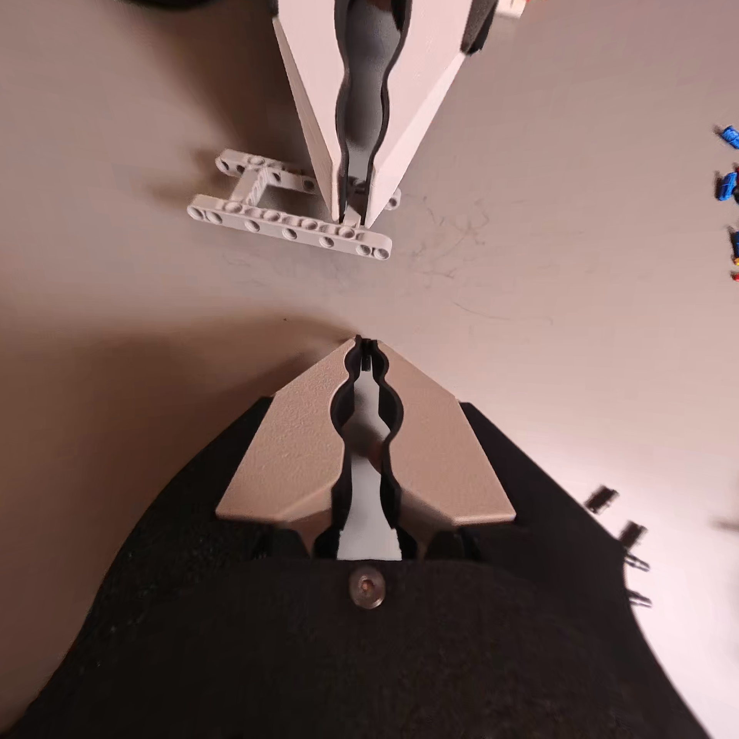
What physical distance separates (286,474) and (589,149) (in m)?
0.24

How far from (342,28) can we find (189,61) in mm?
118

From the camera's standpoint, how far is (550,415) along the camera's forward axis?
0.17 m

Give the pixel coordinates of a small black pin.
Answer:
(366, 361)

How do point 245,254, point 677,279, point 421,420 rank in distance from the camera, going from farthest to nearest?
point 677,279, point 245,254, point 421,420

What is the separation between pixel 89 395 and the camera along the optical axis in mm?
145

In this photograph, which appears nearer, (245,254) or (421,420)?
(421,420)

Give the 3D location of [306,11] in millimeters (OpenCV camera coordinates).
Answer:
(-20, -113, 98)

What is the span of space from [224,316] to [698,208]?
0.925 ft

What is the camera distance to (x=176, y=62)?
16.7 cm

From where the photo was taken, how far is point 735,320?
0.596 feet

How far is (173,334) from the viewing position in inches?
5.98

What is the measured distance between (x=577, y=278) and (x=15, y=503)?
298 millimetres

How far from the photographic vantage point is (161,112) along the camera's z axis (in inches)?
6.43

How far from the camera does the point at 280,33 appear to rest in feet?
0.34

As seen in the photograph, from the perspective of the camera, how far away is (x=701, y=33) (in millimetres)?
202

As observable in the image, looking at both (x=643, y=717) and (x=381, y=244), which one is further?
(x=381, y=244)

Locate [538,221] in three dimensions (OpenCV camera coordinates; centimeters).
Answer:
(9.6, -8.5, 17.7)
